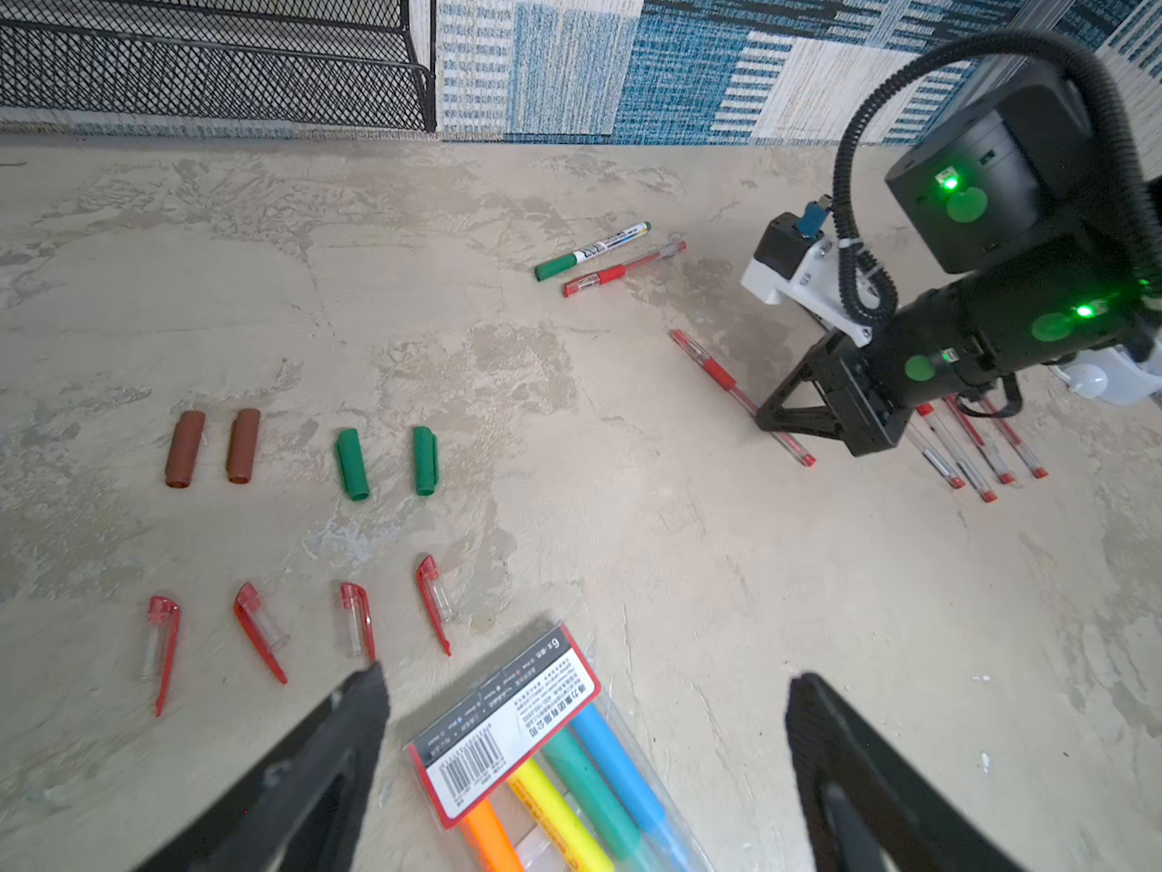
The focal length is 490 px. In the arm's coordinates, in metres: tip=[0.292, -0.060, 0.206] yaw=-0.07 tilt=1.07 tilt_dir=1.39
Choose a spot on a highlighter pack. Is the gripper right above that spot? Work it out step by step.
Highlighter pack: at (511, 724)
Spot straight below the gripper: (504, 747)
Offset right in the picture ≈ 0.002 m
Offset up in the picture ≈ 0.009 m
Picture right, in the arm's axes = (cos(yaw), sin(yaw)) = (cos(-0.07), sin(-0.07)) = (0.998, -0.070)
Picture up, in the arm's axes = (-sin(yaw), cos(yaw)) = (0.070, 0.998)
Move = offset right · picture right + offset up · picture up = 0.002 · (0.998, -0.070) + 0.009 · (0.070, 0.998) = (0.003, 0.009) m
Target = tip + move = (0.292, -0.060) + (0.003, 0.009) = (0.295, -0.051) m
Length of the move = √(0.003² + 0.009²) = 0.009 m
Lined up (within 0.02 m)? 0.009 < 0.02, so yes
